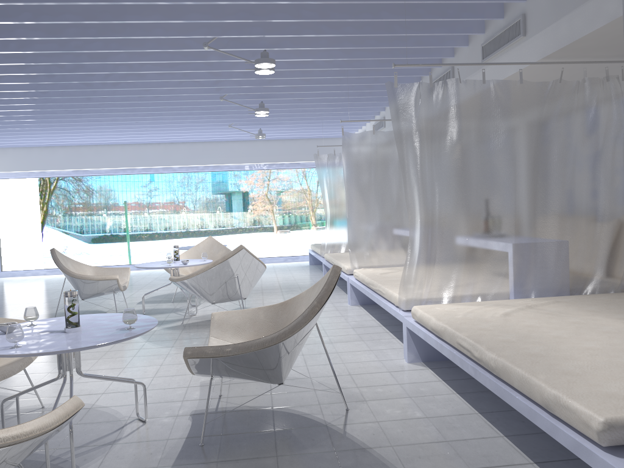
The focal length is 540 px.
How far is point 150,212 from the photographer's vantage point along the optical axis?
40.0 feet

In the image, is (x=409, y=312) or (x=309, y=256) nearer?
(x=409, y=312)

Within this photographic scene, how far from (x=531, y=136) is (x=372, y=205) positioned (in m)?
2.31

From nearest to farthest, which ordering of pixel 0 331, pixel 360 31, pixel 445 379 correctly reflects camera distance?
pixel 0 331
pixel 445 379
pixel 360 31

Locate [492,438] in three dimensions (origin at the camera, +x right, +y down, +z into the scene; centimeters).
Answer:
(80, 90, 239)

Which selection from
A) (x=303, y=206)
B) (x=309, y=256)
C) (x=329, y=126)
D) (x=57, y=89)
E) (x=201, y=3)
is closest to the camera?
(x=201, y=3)

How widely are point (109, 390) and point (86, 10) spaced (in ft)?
8.67

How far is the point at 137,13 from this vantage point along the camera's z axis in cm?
389

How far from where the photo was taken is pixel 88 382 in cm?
347

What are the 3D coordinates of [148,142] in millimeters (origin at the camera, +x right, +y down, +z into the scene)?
(-3142, -1761, 10377)

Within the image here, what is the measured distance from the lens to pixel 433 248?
12.0 feet

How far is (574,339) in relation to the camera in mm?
2458

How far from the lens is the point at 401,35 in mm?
4470

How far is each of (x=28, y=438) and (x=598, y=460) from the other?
162 centimetres

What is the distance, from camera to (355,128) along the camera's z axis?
972cm

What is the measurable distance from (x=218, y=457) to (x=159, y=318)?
3.42 meters

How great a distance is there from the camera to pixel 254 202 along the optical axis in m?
12.4

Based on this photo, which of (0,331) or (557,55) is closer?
(0,331)

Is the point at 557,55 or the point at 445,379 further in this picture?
the point at 557,55

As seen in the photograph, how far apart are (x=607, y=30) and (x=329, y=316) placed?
3.29 m

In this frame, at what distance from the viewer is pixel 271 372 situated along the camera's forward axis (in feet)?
8.19

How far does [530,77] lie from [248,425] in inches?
132

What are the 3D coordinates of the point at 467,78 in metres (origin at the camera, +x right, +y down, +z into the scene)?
(1.42, -1.42, 4.93)
